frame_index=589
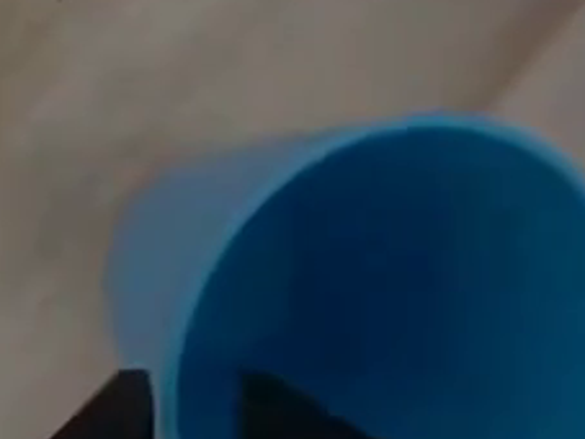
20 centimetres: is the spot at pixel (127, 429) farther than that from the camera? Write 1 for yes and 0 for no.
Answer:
0
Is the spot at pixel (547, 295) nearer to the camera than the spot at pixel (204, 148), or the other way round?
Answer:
the spot at pixel (547, 295)
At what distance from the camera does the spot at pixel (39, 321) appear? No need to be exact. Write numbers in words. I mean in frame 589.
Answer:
twenty-one centimetres
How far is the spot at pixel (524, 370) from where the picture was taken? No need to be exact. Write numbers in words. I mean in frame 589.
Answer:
sixteen centimetres
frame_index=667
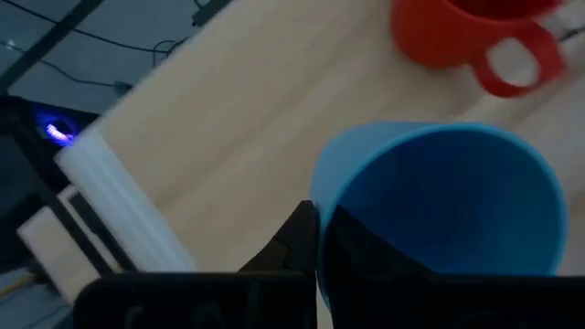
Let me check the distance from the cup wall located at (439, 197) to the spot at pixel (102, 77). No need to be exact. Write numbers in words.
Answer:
one hundred fifty-nine centimetres
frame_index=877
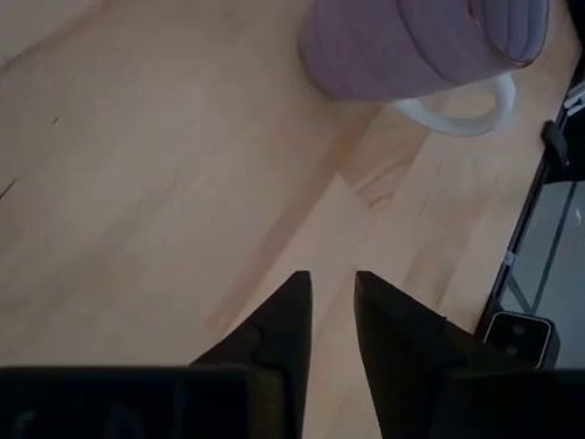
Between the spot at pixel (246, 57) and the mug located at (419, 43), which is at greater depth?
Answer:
the spot at pixel (246, 57)
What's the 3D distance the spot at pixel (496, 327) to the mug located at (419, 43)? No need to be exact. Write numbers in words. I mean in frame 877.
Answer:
twenty-five centimetres
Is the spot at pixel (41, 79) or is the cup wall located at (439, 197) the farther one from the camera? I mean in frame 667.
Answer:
the spot at pixel (41, 79)
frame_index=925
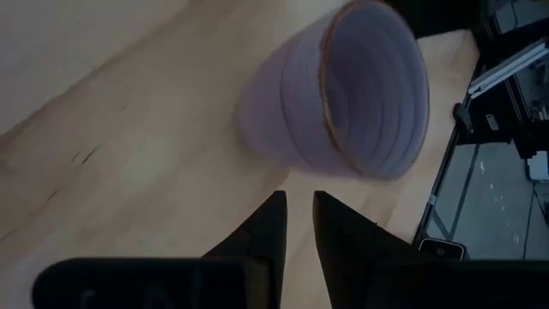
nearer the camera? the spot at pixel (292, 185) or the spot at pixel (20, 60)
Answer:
the spot at pixel (20, 60)
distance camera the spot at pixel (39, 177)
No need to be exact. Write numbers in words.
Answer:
fourteen centimetres
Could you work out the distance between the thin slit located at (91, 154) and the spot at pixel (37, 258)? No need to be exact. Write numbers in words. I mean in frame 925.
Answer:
six centimetres
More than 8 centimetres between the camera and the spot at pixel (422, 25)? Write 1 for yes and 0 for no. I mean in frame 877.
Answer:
1
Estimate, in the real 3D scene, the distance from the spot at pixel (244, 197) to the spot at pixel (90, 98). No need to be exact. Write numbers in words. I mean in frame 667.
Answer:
one hundred forty-seven centimetres
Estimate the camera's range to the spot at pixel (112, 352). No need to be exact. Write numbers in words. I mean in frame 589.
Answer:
twenty-two centimetres
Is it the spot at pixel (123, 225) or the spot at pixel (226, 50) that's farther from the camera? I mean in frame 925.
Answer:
the spot at pixel (226, 50)
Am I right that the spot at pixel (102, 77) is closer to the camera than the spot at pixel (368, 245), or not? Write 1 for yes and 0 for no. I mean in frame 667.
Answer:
0
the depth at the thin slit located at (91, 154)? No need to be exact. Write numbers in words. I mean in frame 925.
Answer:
fifteen centimetres
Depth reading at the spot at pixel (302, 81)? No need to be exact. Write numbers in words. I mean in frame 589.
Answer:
twenty-three centimetres
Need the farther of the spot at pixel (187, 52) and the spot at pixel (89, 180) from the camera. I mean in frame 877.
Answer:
the spot at pixel (187, 52)
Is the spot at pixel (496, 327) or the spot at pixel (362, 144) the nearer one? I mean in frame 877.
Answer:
the spot at pixel (362, 144)
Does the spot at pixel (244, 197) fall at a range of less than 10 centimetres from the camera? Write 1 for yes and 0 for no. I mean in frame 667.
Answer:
0
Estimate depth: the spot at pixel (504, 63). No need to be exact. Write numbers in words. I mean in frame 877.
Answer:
seventeen centimetres
